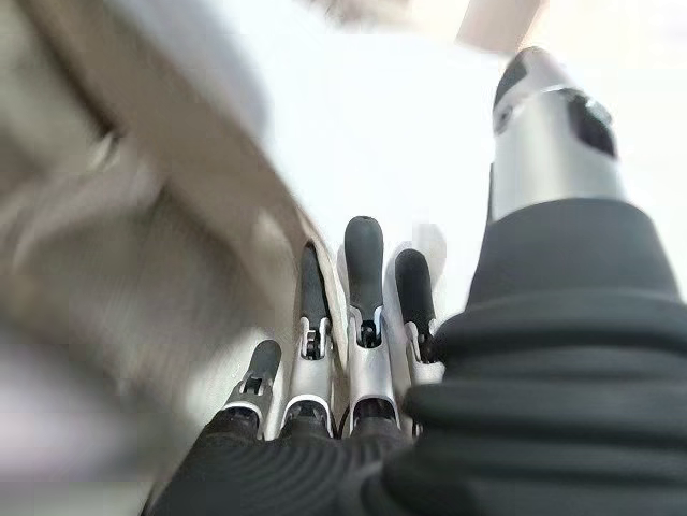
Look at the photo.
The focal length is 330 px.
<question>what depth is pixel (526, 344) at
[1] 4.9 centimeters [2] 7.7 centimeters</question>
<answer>1</answer>
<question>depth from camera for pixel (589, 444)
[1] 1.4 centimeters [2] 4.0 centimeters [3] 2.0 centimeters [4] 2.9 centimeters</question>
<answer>2</answer>
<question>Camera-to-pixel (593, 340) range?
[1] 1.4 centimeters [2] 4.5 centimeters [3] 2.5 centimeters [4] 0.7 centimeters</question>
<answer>2</answer>
